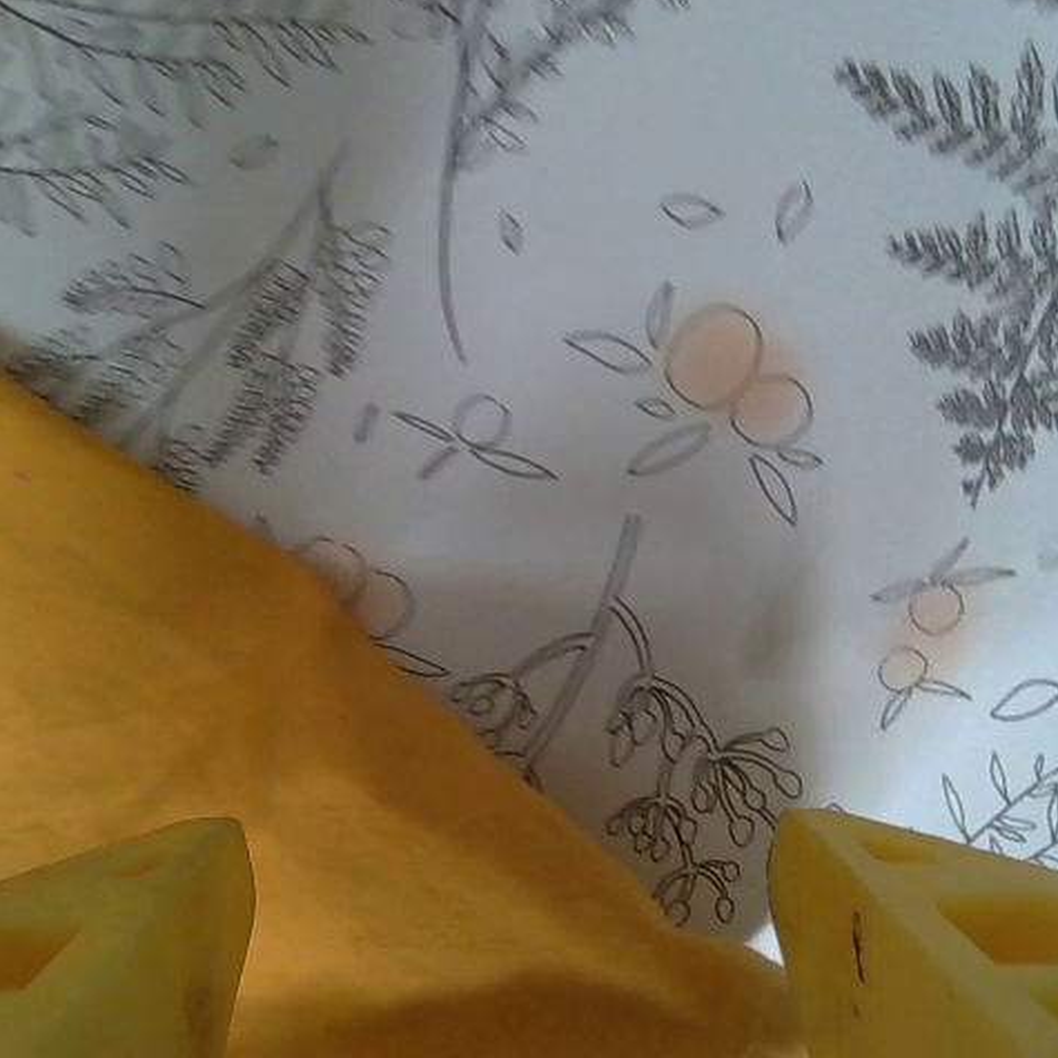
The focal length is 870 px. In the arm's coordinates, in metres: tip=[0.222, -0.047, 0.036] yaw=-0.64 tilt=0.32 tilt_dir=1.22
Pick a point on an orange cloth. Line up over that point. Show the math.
Orange cloth: at (45, 662)
Spot straight below the gripper: (525, 772)
Offset right in the image ≈ -0.065 m
Offset up in the image ≈ 0.015 m
Image right, in the arm's axes = (cos(yaw), sin(yaw)) = (cos(-0.64), sin(-0.64)) = (0.802, -0.597)
Image up, in the arm's axes = (-sin(yaw), cos(yaw)) = (0.597, 0.802)
Move = offset right × image right + offset up × image up = -0.065 × (0.802, -0.597) + 0.015 × (0.597, 0.802) = (-0.043, 0.051) m
New position = tip + move = (0.222, -0.047) + (-0.043, 0.051) = (0.179, 0.004) m
Distance to move = √((-0.043)² + 0.051²) = 0.067 m
Lined up already (within 0.02 m)? 0.067 ≥ 0.02, so no
